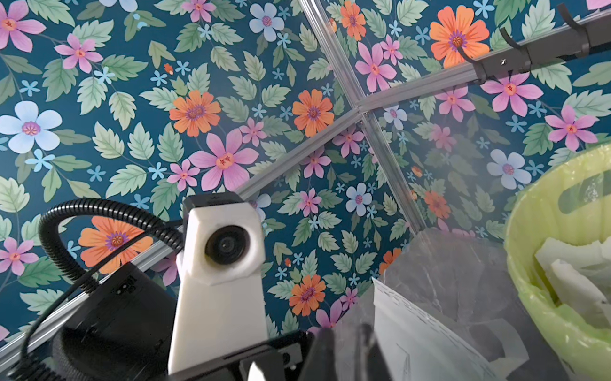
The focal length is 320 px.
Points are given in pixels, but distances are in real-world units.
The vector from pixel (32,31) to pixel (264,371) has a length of 73.3cm.
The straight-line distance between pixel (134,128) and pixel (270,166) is 29.1cm.
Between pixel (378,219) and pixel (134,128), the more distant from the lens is pixel (378,219).
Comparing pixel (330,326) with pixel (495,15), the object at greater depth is pixel (330,326).
